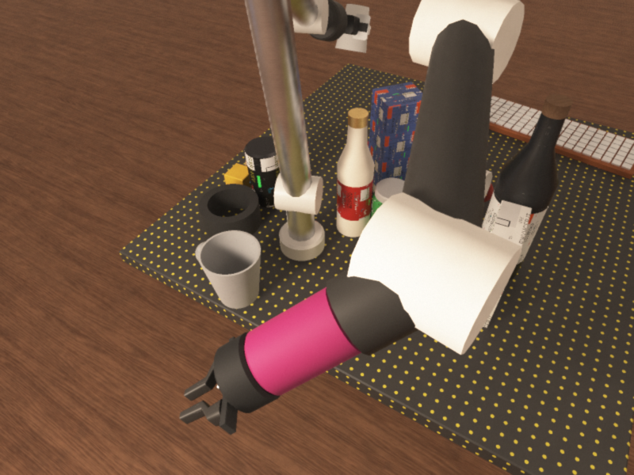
What's the length of the vector from the keyboard located at <570, 139> to the spot at <106, 327>? Give it in m. Number only.
1.37

Quick one: depth of the spot at <106, 327>? Give it in m. Number only.
1.40

What's the camera's distance to the bottle located at <355, 177>? Give it in m. Number only.
0.71

So which is further, the keyboard located at <570, 139> or the can located at <262, 169>?
keyboard

The spot at <43, 369> or the spot at <487, 84>: which one is farther away from the camera?
spot at <43, 369>

Now find how far the spot at <43, 369> is from the can located at <262, 169>. Give it in m. Number only.
1.00

